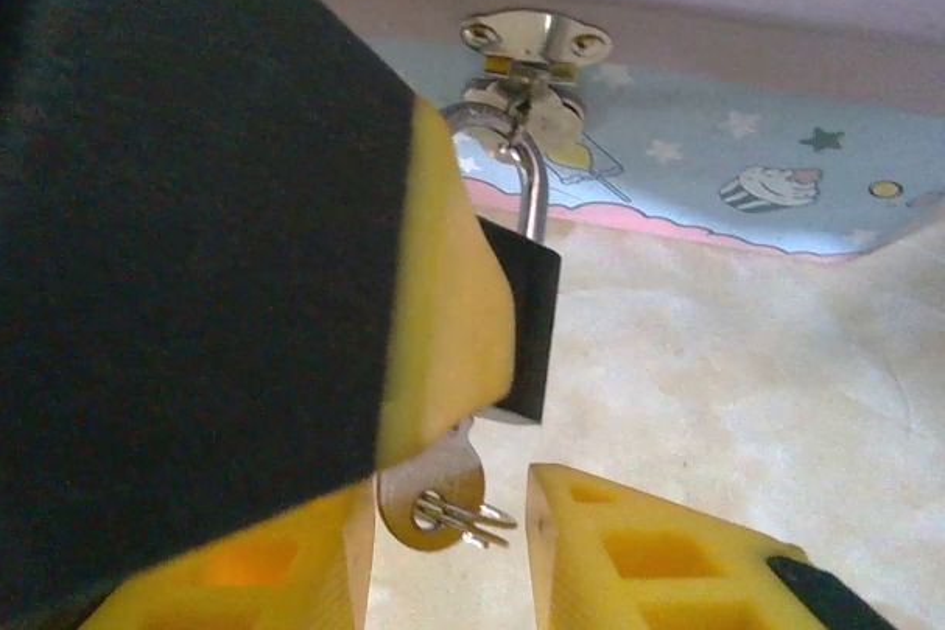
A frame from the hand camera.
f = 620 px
1. Turn the image a quarter turn anticlockwise: which of the metal key at 416,509 or the padlock at 526,319 is then nearer the left-hand edge?
The padlock.
2. If this photo were flipped upside down, would the padlock at 526,319 appear below the metal key at 416,509?
Yes.
